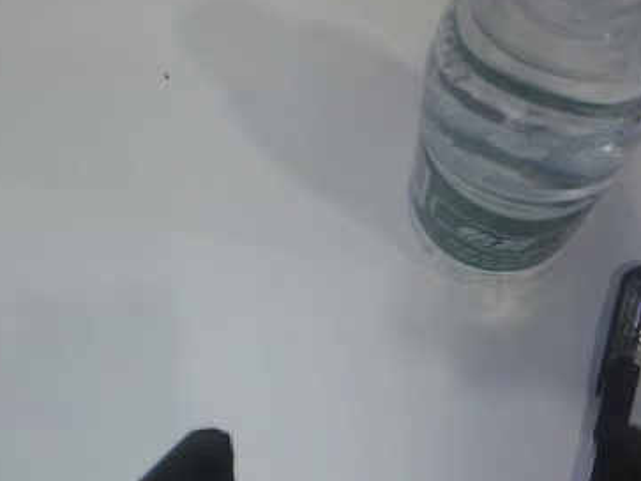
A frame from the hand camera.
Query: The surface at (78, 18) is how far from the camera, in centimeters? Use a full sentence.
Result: Along the camera's viewing axis, the surface at (78, 18) is 34.9 cm out.
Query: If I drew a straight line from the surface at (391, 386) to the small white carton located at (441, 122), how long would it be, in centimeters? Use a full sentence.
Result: I can't find the small white carton in this picture.
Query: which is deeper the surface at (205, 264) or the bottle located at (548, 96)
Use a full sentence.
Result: Of the surface at (205, 264) and the bottle located at (548, 96), the more remote from the camera is the surface at (205, 264).
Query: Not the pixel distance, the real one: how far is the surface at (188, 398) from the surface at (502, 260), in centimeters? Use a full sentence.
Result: The surface at (188, 398) and the surface at (502, 260) sit about 11.7 cm from each other.
